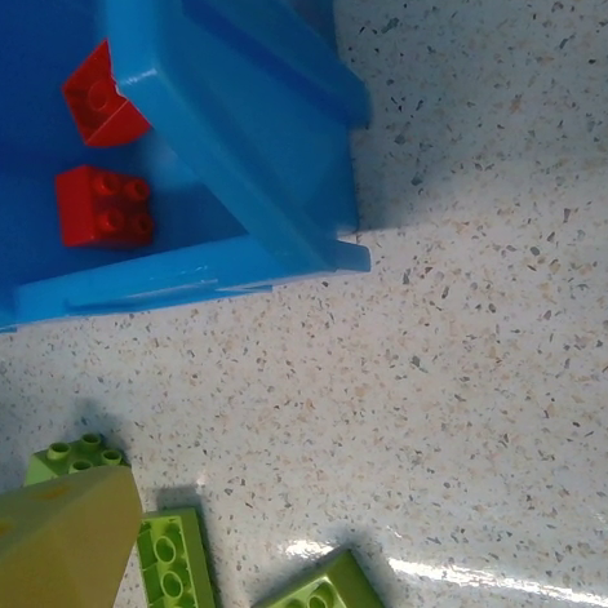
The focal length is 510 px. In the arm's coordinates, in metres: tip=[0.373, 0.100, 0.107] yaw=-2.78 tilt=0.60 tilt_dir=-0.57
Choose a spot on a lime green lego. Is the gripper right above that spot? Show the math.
Lime green lego: at (338, 585)
Spot straight below the gripper: (486, 401)
Offset right in the picture ≈ -0.053 m
Offset up in the picture ≈ -0.071 m
Picture right, in the arm's axes = (cos(yaw), sin(yaw)) = (cos(-2.78), sin(-2.78)) = (-0.935, -0.354)
Picture up, in the arm's axes = (-sin(yaw), cos(yaw)) = (0.354, -0.935)
Move = offset right × picture right + offset up × picture up = -0.053 × (-0.935, -0.354) + (-0.071) × (0.354, -0.935) = (0.024, 0.085) m
Goal = tip + move = (0.373, 0.100) + (0.024, 0.085) = (0.397, 0.185) m
Distance to move = √(0.024² + 0.085²) = 0.088 m
Lined up (within 0.02 m)? 0.088 ≥ 0.02, so no
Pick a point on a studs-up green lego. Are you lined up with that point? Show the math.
Studs-up green lego: at (62, 458)
Spot straight below the gripper: (486, 401)
Offset right in the picture ≈ -0.194 m
Offset up in the picture ≈ -0.036 m
Picture right, in the arm's axes = (cos(yaw), sin(yaw)) = (cos(-2.78), sin(-2.78)) = (-0.935, -0.354)
Picture up, in the arm's axes = (-sin(yaw), cos(yaw)) = (0.354, -0.935)
Move = offset right × picture right + offset up × picture up = -0.194 × (-0.935, -0.354) + (-0.036) × (0.354, -0.935) = (0.169, 0.102) m
Goal = tip + move = (0.373, 0.100) + (0.169, 0.102) = (0.542, 0.202) m
Distance to move = √(0.169² + 0.102²) = 0.197 m
Lined up (within 0.02 m)? 0.197 ≥ 0.02, so no
